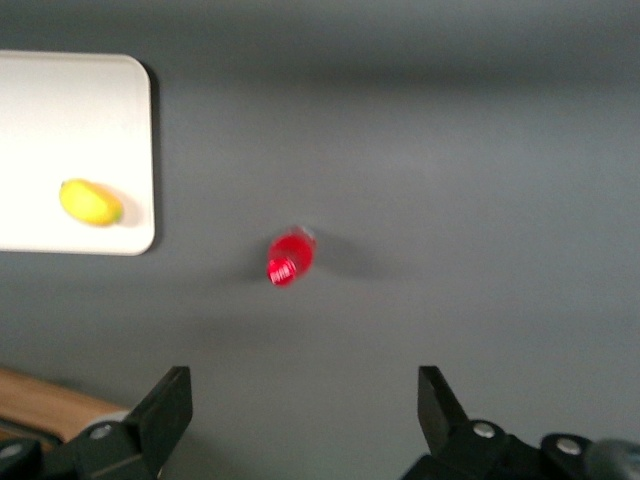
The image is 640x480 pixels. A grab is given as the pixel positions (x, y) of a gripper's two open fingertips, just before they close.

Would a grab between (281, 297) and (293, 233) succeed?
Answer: Yes

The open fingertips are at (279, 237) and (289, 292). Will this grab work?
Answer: Yes

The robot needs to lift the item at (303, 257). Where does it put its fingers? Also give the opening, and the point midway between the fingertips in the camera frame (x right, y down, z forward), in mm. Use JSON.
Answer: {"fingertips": [[250, 254], [321, 269]], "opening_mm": 77, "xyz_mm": [-41, 22, 410]}

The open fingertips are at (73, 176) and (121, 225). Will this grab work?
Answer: Yes

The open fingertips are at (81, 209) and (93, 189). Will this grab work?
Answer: No

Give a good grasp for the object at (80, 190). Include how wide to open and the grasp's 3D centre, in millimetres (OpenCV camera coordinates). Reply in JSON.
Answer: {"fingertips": [[72, 177], [114, 230]], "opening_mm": 90, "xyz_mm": [-319, -50, 528]}

